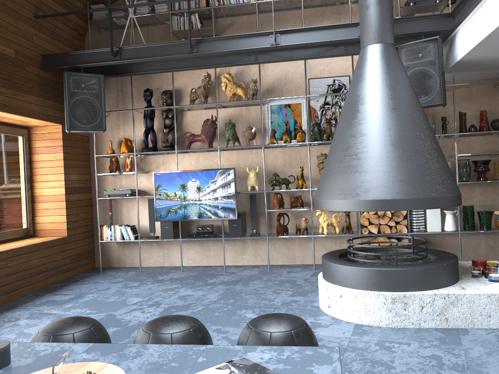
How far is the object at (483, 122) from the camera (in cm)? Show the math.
Opposite edges: (483, 110), (484, 131)
True span ≈ 24.5 cm
Apparent span = √((484 − 483)² + (131 − 110)²) = 21 px
Focal length ≈ 430 px
Depth = focal length × true span ÷ apparent span = 430 × 24.5 ÷ 21 = 501.7 cm
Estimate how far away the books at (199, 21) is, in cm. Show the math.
Opposite edges: (196, 13), (201, 28)
True span ≈ 20.4 cm
Apparent span = √((201 − 196)² + (28 − 13)²) = 16 px
Depth = focal length × true span ÷ apparent span = 430 × 20.4 ÷ 16 = 548.2 cm
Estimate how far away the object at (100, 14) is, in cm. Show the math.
Opposite edges: (92, 14), (108, 14)
True span ≈ 20.9 cm
Apparent span = 108 − 92 = 16 px
Depth = focal length × true span ÷ apparent span = 430 × 20.9 ÷ 16 = 561.7 cm
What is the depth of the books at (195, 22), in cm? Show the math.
Opposite edges: (194, 13), (194, 29)
True span ≈ 20.3 cm
Apparent span = 29 − 13 = 16 px
Depth = focal length × true span ÷ apparent span = 430 × 20.3 ÷ 16 = 545.6 cm
